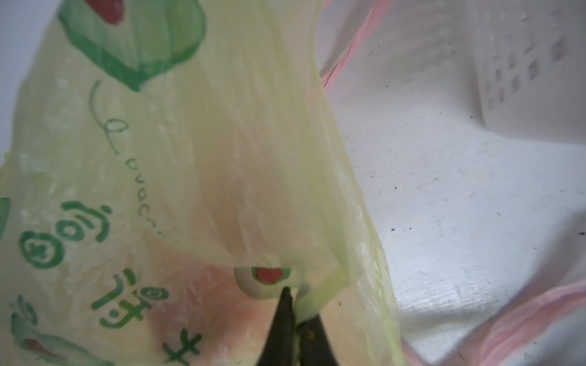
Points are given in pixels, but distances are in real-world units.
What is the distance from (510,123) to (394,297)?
0.13 meters

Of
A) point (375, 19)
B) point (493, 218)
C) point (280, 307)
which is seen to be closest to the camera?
point (280, 307)

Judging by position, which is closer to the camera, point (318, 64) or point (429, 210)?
point (429, 210)

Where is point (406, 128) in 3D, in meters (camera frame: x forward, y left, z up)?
(0.150, -0.083, 0.034)

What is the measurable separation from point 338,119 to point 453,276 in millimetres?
130

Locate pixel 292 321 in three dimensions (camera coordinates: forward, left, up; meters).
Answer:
(0.075, 0.000, -0.049)

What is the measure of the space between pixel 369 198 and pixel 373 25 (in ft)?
0.41

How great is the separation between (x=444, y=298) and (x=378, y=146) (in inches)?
4.26

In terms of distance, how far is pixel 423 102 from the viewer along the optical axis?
0.15 metres

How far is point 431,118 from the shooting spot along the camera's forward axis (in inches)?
5.75

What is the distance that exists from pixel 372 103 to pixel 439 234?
3.90 inches

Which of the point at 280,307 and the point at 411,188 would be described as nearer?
the point at 280,307

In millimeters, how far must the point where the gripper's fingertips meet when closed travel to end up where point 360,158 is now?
103

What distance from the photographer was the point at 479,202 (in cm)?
13.8

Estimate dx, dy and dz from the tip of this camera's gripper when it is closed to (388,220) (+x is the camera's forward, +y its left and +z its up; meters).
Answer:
(0.054, -0.071, 0.022)

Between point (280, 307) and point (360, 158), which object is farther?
point (360, 158)

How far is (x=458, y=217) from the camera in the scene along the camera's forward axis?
0.460ft

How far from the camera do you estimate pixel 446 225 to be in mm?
142

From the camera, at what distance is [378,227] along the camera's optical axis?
151mm

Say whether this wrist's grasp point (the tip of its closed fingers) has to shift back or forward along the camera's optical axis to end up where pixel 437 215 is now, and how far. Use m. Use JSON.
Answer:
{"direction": "forward", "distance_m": 0.048}

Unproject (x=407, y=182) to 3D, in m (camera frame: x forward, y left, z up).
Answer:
(0.148, -0.084, -0.002)

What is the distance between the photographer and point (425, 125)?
147 mm

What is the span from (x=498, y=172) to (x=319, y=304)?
141 mm

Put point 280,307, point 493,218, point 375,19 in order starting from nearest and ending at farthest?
point 280,307 < point 493,218 < point 375,19

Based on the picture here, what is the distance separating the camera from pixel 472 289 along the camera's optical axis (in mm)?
137

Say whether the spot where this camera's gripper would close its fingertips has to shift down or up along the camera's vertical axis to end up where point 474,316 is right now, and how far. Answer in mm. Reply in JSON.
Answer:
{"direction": "down", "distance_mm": 35}

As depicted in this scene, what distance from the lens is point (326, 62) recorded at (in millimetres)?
164
